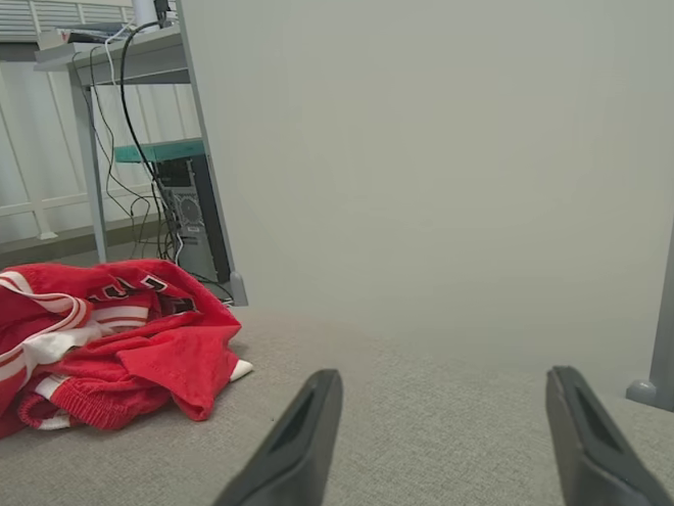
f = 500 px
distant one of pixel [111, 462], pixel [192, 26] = pixel [192, 26]
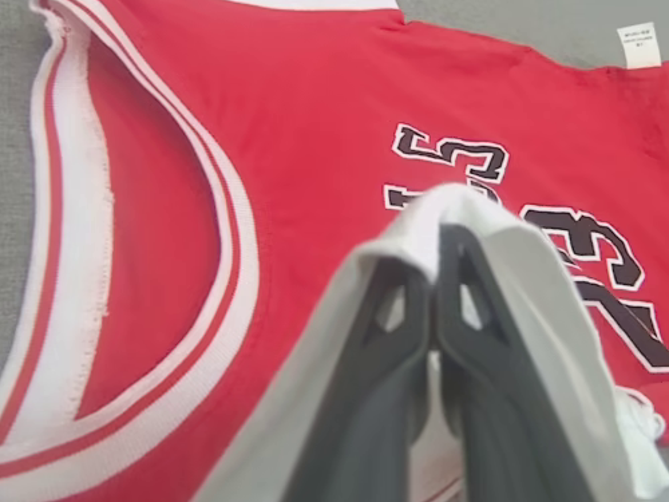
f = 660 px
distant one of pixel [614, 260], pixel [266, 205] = pixel [614, 260]
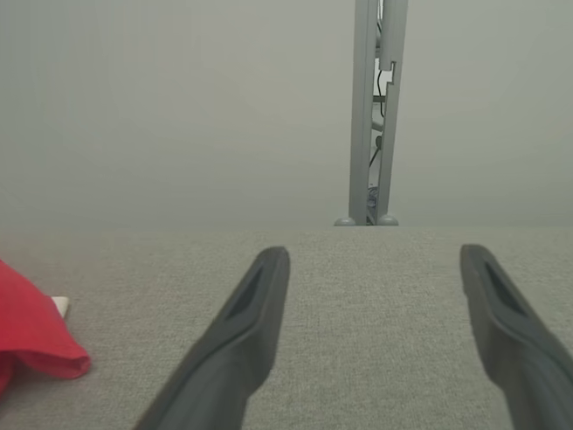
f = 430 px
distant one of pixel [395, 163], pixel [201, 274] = pixel [395, 163]
